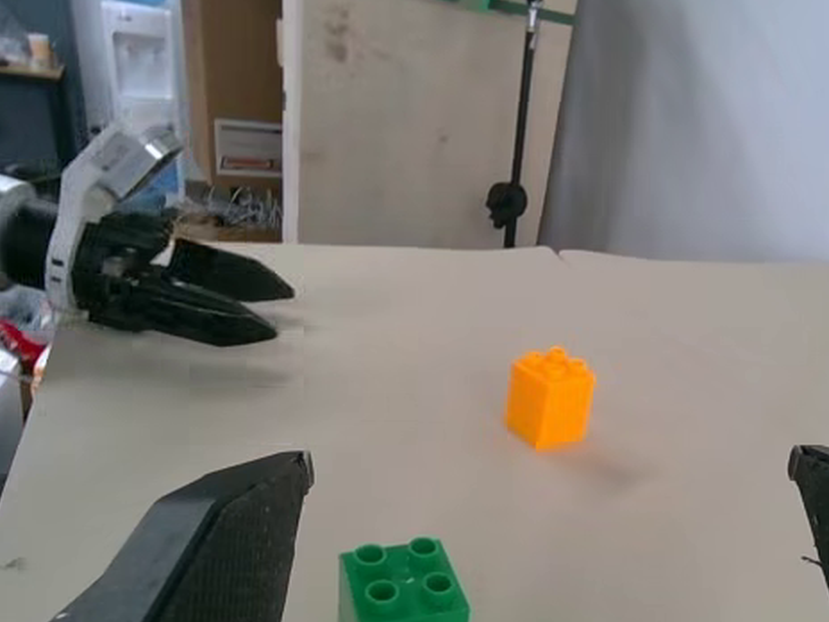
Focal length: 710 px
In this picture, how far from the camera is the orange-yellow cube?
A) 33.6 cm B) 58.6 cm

A

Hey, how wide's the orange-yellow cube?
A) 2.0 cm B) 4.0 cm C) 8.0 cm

B

